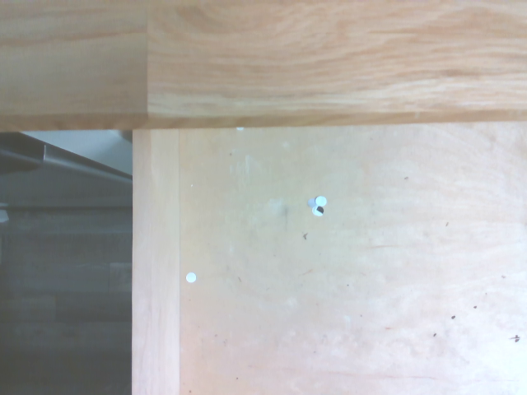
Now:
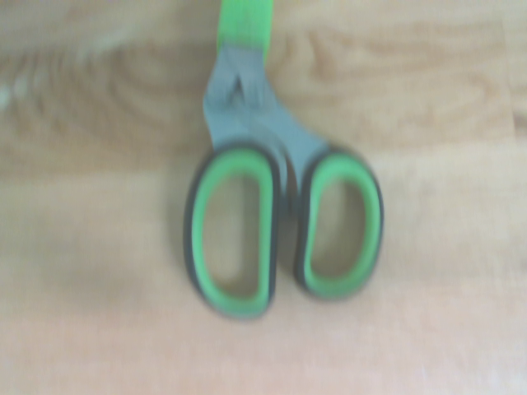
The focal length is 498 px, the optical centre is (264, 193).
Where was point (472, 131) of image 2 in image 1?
out of view
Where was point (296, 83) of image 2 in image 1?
out of view
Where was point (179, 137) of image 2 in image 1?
out of view
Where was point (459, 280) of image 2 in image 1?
out of view
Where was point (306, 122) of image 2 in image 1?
out of view
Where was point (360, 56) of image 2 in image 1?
out of view
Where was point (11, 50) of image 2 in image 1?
out of view
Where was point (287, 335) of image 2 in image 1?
out of view
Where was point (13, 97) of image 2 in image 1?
out of view
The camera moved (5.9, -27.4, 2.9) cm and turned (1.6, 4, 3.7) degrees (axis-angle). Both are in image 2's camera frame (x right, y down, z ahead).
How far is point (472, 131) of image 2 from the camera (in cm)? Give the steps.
Same point in image 1: out of view, so can't triangulate
Depth ~ 20.7 cm
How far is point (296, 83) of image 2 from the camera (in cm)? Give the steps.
Same point in image 1: out of view, so can't triangulate
Depth ~ 20.8 cm
